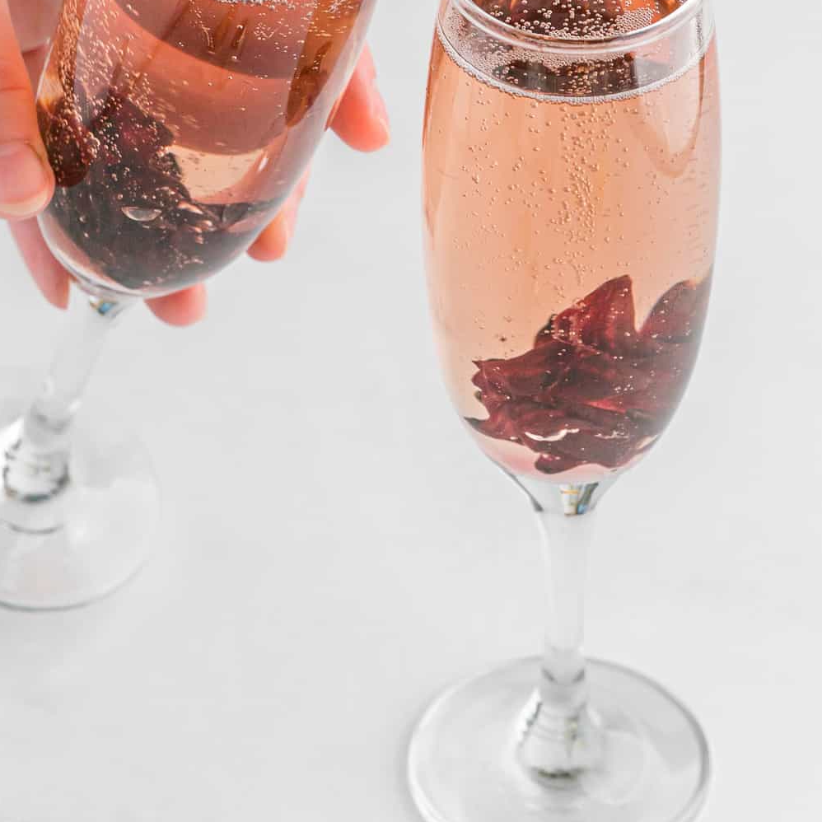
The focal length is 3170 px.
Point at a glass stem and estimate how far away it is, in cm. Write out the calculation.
Pixel: (562, 651)
Opposite edges: (555, 776), (575, 486)
Apparent size = √((575 - 555)² + (776 - 486)²) = 291 px
True size ≈ 6.2 cm
Depth = focal length × true size / apparent size = 3170 × 6.2 / 291 = 67.5 cm
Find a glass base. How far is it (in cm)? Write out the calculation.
Pixel: (557, 805)
Opposite edges: (408, 772), (708, 776)
Apparent size = √((708 - 408)² + (776 - 772)²) = 300 px
True size ≈ 6.5 cm
Depth = focal length × true size / apparent size = 3170 × 6.5 / 300 = 68.7 cm
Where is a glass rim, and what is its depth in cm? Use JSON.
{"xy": [573, 44], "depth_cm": 55.7}
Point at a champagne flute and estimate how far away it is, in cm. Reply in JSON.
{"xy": [567, 341], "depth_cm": 58.9}
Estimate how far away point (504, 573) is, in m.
0.723
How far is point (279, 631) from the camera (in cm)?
70.7
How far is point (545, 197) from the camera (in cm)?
57.3
